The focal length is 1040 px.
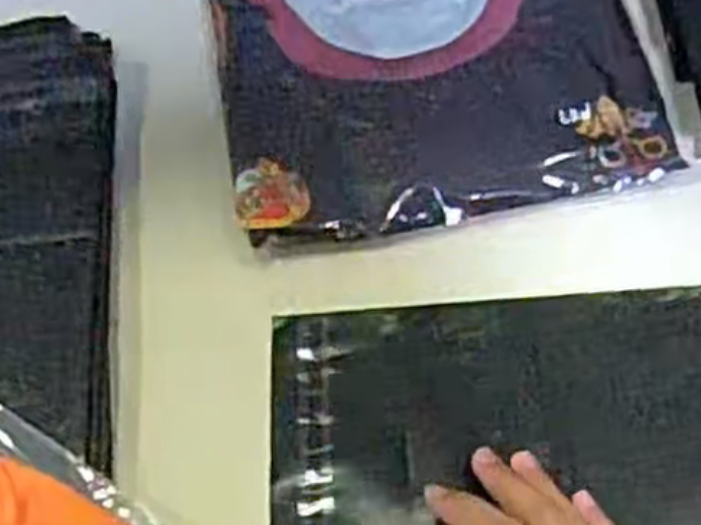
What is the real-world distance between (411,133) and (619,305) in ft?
0.48

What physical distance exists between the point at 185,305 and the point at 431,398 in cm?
13.3

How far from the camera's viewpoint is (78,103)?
604mm

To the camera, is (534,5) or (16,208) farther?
(534,5)

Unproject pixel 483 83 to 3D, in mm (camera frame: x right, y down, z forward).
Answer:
(75, -100, 583)

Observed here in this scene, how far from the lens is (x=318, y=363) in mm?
515

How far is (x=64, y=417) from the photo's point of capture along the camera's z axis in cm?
49.0

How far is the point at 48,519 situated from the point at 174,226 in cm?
17.6

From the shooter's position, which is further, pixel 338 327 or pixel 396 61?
pixel 396 61

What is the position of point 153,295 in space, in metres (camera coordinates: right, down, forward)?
(-0.098, 0.017, 0.537)

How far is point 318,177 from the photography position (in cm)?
55.7

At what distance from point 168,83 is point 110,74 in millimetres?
32

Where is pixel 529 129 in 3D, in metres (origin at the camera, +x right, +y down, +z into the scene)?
(0.098, -0.072, 0.563)

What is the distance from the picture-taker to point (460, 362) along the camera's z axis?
0.51 m

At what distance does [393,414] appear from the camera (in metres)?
0.50

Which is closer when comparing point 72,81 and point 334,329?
point 334,329

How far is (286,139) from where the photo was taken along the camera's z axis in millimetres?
572

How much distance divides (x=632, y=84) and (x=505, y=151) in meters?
0.09

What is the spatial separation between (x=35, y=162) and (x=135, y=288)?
9.6 centimetres

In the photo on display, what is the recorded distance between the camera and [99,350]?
0.52 m

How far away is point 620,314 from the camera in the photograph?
524 millimetres
